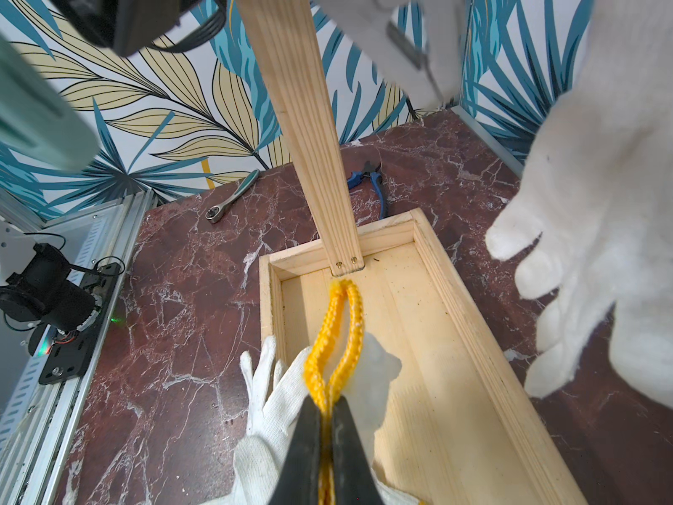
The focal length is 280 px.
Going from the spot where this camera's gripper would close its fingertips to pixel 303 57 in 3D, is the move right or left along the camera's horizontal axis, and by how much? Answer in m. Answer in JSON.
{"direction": "left", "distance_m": 0.021}

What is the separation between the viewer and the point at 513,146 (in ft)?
1.70

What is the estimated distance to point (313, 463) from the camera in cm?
6.8

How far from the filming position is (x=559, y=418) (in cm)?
28.4

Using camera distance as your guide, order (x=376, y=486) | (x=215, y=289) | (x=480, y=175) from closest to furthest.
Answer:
1. (x=376, y=486)
2. (x=215, y=289)
3. (x=480, y=175)

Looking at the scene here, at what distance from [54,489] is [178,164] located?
0.55 m

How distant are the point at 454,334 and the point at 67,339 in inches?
22.73

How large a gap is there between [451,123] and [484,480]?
0.55 meters

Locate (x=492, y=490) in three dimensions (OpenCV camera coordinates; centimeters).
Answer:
(13.6, 19.4, 25.8)

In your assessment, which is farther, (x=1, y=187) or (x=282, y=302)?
(x=1, y=187)

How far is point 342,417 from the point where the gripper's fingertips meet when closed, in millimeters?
15

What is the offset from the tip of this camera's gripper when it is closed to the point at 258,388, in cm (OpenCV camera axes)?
(-7.5, 7.8, 19.0)

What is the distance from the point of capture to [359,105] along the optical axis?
636mm

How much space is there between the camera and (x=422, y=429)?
11.53 inches

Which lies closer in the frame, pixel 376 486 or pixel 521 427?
pixel 376 486

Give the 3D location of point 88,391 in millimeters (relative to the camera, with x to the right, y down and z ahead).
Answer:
(-358, 186, 393)

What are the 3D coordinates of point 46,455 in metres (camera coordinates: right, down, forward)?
(-0.376, 0.245, 0.352)

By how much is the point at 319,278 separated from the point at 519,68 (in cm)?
43.8

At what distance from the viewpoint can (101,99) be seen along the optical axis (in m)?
0.51

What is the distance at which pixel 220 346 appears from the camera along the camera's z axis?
1.295ft

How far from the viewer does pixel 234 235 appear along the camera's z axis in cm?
52.0

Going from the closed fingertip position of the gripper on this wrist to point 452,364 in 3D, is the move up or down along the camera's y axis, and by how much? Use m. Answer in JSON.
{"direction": "down", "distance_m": 0.065}

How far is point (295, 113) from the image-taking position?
23.6 cm

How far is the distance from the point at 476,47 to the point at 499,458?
60.6cm

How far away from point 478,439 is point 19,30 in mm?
826

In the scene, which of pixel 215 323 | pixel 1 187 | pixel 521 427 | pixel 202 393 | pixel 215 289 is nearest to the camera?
pixel 521 427

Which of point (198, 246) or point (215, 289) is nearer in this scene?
point (215, 289)
